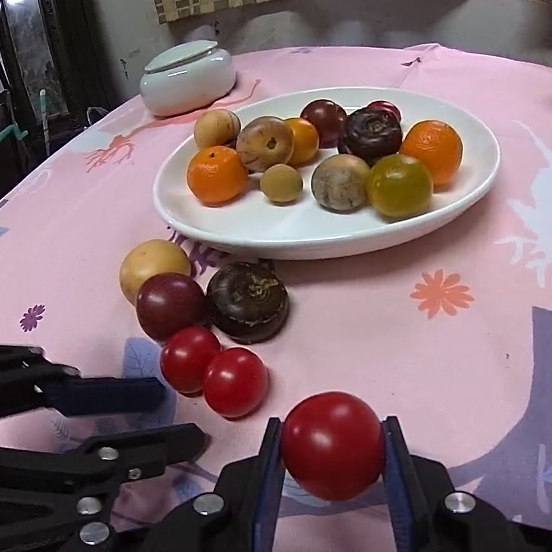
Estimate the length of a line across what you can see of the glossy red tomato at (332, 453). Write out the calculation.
True size ~ 3.3 cm
Opposite edges: (332, 391), (332, 501)
Apparent size = 501 - 391 = 110 px
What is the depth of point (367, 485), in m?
0.110
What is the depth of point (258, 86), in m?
0.442
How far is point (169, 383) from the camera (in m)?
0.178
